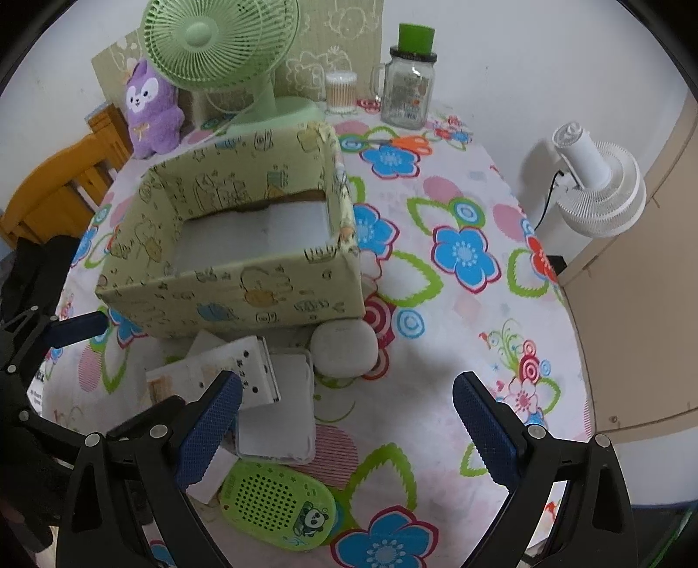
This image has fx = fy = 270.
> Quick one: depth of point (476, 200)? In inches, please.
11.8 inches
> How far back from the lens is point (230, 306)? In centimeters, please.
17.7 centimeters
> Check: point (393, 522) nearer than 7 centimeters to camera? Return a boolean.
false
